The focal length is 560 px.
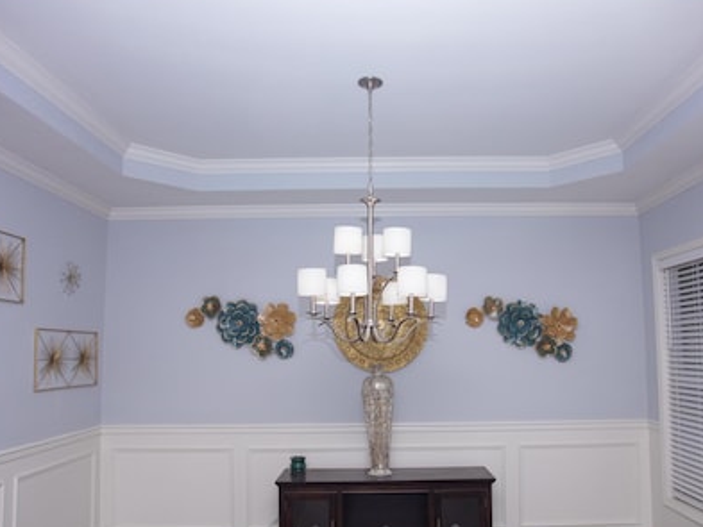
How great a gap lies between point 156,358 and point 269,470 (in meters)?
1.20

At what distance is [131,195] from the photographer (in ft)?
13.5

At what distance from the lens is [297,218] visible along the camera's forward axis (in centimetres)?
436

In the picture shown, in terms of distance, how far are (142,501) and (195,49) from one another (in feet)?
10.5

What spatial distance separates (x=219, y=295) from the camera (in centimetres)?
431

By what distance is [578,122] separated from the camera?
10.9 ft

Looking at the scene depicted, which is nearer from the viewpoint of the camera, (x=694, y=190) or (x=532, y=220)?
(x=694, y=190)

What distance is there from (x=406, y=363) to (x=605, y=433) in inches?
62.1

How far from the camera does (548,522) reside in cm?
394

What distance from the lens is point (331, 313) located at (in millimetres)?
4295

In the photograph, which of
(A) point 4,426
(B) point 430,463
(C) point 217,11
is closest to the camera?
(C) point 217,11

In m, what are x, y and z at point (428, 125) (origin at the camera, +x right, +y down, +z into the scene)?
(0.46, -0.81, 3.37)

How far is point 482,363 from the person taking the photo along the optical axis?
416 centimetres

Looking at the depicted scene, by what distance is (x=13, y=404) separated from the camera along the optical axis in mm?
3280

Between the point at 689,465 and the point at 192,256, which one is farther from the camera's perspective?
the point at 192,256

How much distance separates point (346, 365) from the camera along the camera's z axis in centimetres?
419

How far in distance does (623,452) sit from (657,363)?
0.72 m

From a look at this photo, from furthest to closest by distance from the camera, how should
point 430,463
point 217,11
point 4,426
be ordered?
point 430,463 → point 4,426 → point 217,11

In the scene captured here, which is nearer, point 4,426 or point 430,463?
point 4,426

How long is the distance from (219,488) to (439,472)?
162 cm

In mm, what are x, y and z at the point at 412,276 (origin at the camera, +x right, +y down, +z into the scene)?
(268, 60, 2431)

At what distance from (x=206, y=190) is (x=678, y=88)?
2911 mm

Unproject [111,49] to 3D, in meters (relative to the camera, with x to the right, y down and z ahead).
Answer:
(-1.05, -0.94, 2.60)
